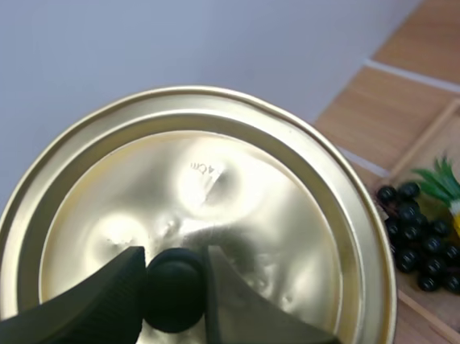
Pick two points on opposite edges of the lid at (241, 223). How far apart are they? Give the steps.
Actual span ≈ 16.1 cm
Opposite edges: (13, 193), (387, 243)
Span in pixels = √((387 − 13)² + (243 − 193)²) = 377 px
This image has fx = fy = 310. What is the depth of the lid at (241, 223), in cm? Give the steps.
Depth = focal length × actual span / span in pixels = 310 × 16.1 / 377 = 13.2 cm
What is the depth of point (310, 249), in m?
0.136
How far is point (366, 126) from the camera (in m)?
0.474
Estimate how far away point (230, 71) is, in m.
0.343
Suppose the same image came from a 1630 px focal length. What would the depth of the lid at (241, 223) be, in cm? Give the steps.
Depth = focal length × actual span / span in pixels = 1630 × 16.1 / 377 = 69.6 cm
